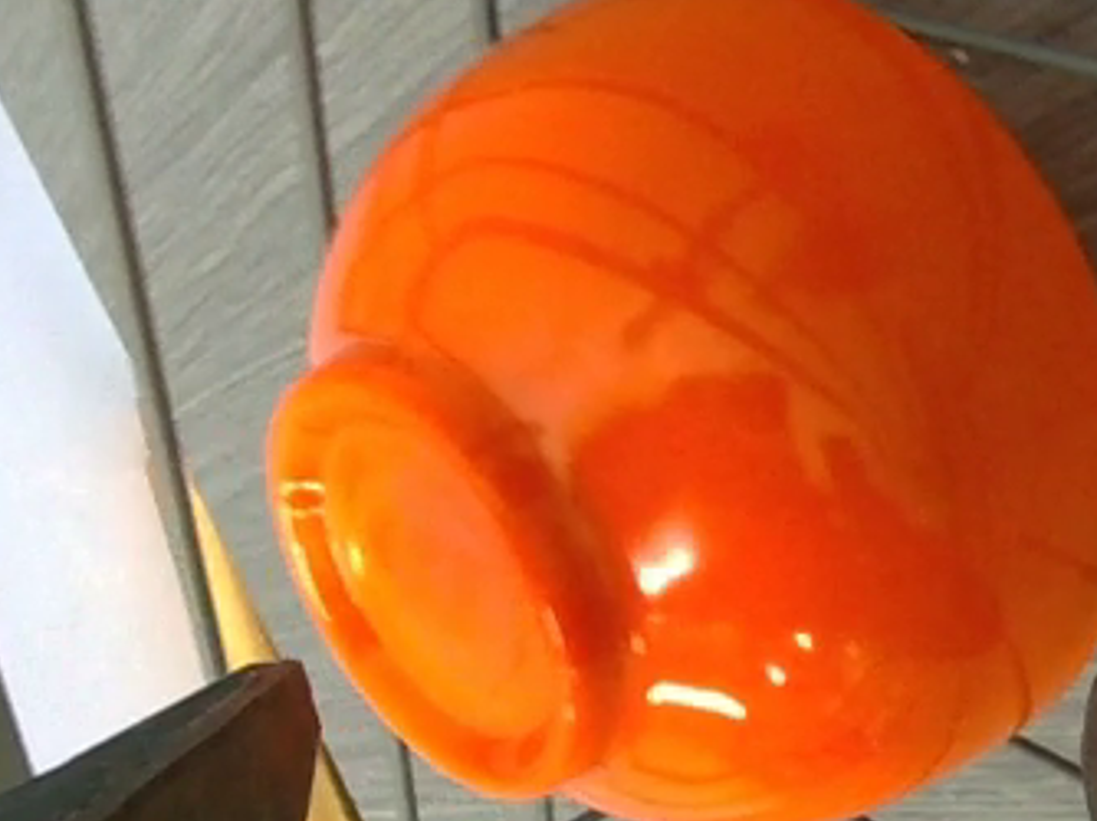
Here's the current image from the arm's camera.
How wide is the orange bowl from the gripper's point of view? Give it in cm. 9.5 cm
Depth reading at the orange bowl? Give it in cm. 13.4 cm
